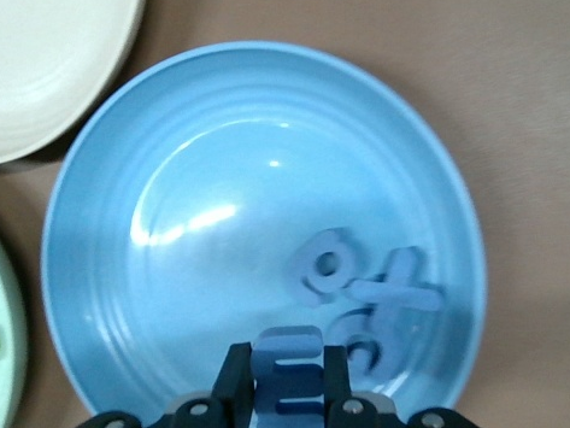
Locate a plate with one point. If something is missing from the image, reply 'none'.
(363, 298)
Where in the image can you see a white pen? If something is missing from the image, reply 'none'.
none
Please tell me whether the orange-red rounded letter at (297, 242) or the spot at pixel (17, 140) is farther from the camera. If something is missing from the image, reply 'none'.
none
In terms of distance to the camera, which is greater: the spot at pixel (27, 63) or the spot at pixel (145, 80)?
The spot at pixel (27, 63)
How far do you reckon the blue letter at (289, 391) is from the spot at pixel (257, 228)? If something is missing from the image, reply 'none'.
0.089m
